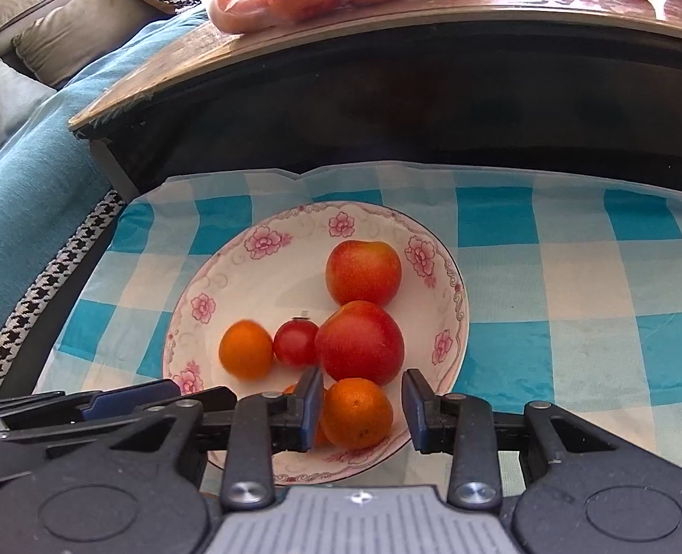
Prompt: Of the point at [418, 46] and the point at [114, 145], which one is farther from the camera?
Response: That would be the point at [114, 145].

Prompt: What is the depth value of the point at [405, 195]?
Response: About 27.9 cm from the camera.

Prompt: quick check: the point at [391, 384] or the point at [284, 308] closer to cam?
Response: The closer one is the point at [391, 384].

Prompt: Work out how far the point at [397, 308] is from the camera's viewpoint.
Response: Around 23.1 cm.

